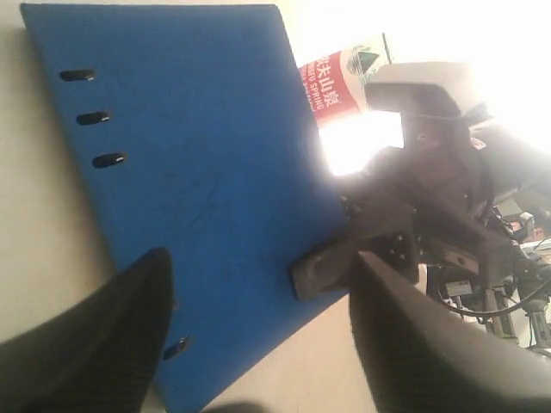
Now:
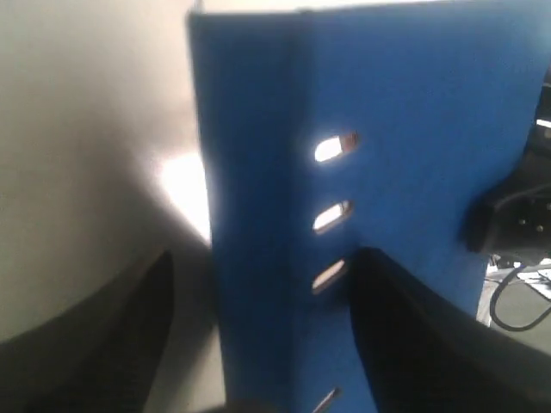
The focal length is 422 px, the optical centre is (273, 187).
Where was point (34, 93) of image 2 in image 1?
[24, 131]
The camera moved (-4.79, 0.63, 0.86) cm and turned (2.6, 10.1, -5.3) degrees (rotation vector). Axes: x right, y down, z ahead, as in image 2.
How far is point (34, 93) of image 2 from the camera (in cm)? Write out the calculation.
In image 1: (24, 131)
Lens distortion: small
With the camera's turn undone = (24, 131) rotated by (-2.6, -10.1, 5.3) degrees = (-80, 115)
Parallax in x = -80 - 34 = -114 px
Pixels from centre = -80 - 273 = -353 px
Depth = (focal length × move right - pixels from centre × move ahead) / parallax = (422 × (-4.79) - (-353) × 0.86) / (-114) = (-2021.38 - (-303.58)) / (-114) = -1717.8 / (-114) = 15.1 cm
